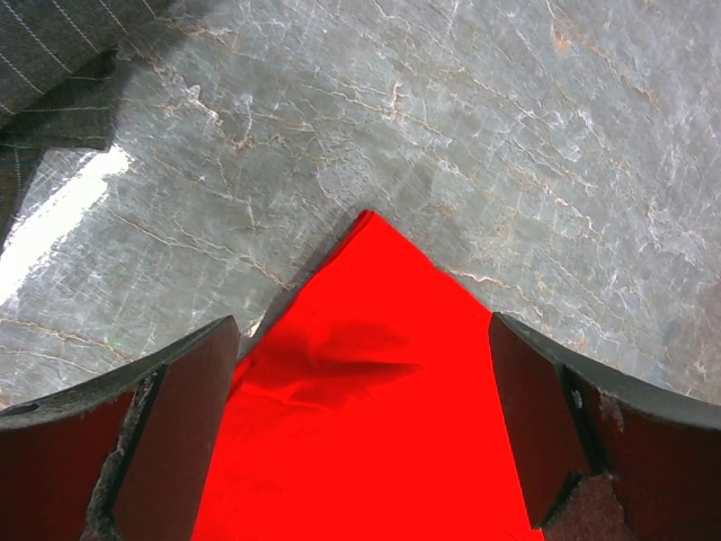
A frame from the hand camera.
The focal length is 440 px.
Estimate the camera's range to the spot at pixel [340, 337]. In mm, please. 255
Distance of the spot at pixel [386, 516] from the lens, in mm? 299
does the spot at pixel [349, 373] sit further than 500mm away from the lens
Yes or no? no
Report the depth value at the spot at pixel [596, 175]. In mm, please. 340
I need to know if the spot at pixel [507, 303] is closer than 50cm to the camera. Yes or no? yes
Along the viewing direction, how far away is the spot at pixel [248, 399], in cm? 24.3
